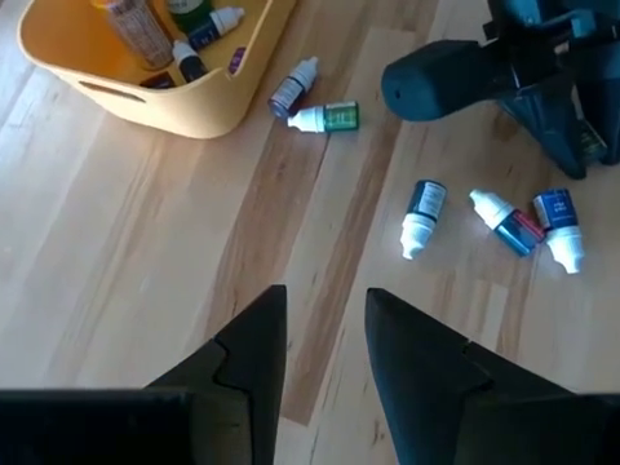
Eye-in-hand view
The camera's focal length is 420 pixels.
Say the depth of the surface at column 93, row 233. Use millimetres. 297 millimetres or so.
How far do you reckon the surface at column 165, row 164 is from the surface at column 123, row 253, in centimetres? Looks like 7.2 centimetres.
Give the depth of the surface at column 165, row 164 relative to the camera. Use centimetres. Somewhere near 30.6 centimetres.
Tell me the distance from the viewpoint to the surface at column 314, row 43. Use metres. Looks like 0.322 metres.
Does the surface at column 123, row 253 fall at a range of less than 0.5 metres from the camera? Yes
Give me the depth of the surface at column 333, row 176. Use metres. The depth is 0.288 metres.
